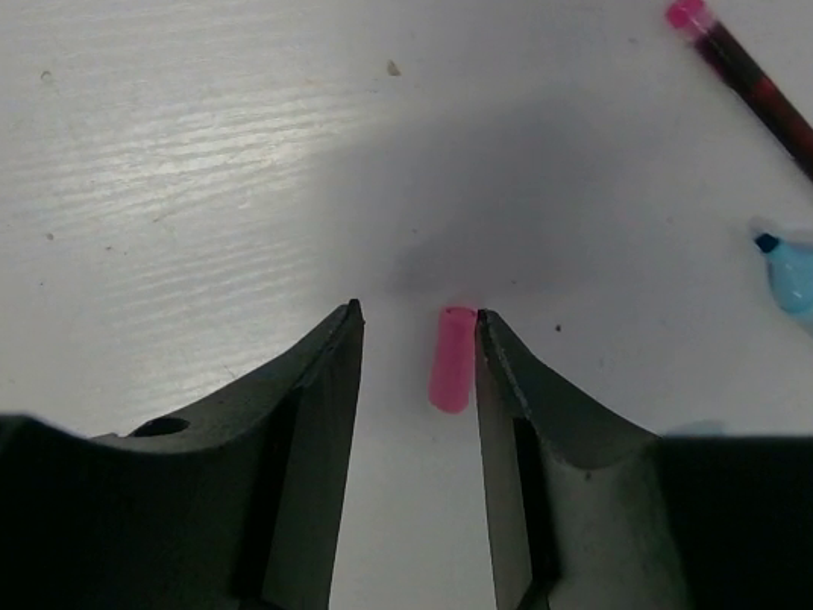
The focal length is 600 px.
Prompt: What's the camera's distance to the pen near (689,14)? (in cm) Reply in plain English.
Response: Roughly 16.4 cm.

Prompt: how much to nudge the hand left or right for the pen near (689,14)
(in cm) Reply in plain English.
Response: 7.4 cm right, roughly.

